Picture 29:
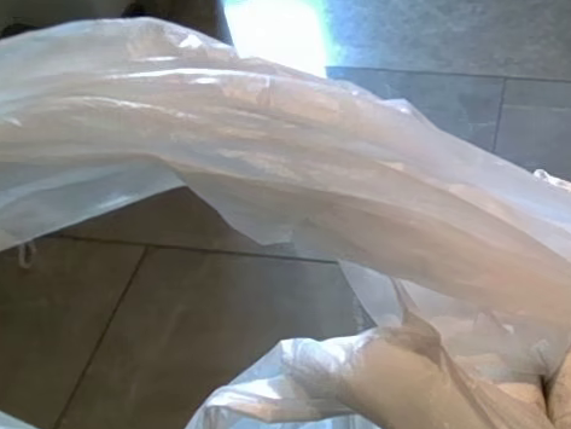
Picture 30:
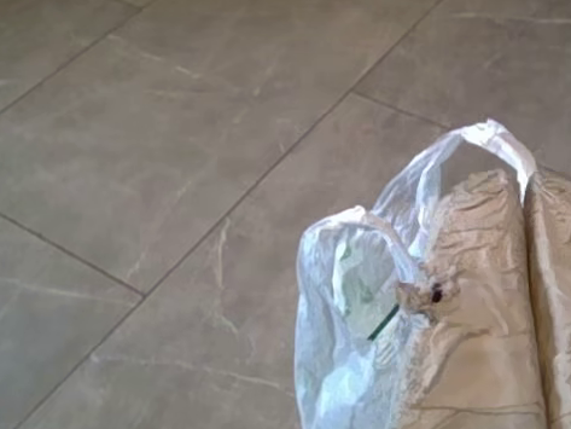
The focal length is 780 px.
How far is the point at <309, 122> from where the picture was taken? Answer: approx. 43.7 in
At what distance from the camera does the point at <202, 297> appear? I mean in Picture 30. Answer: approx. 37.0 in
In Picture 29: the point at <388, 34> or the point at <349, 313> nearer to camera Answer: the point at <349, 313>
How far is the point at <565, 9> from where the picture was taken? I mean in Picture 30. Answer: approx. 47.0 in
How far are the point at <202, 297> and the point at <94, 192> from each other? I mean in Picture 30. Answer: approx. 9.5 in
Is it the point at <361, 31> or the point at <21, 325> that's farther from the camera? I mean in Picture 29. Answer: the point at <361, 31>
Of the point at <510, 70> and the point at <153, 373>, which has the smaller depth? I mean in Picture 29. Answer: the point at <153, 373>
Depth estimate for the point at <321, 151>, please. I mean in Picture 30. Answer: approx. 42.0 in
